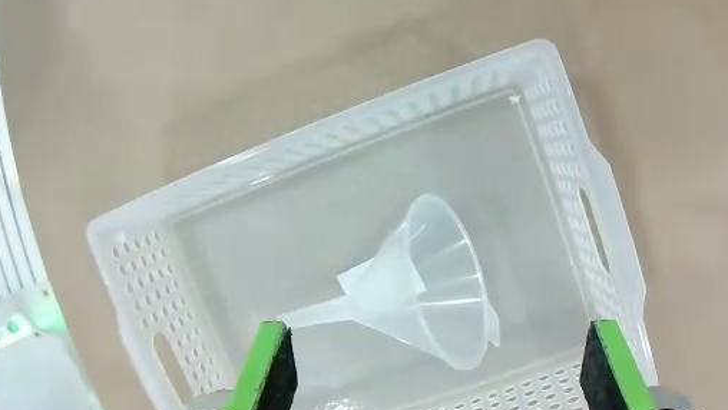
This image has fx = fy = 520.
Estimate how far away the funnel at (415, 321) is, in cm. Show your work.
Real size ≈ 9.6 cm
Edge pixels: (365, 262), (456, 368)
Size in the image = √((456 - 365)² + (368 - 262)²) = 140 px
Distance from the camera = focal length × real size / size in the image = 520 × 9.6 / 140 = 35.7 cm
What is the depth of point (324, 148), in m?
0.31
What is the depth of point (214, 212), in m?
0.34
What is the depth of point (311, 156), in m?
0.33
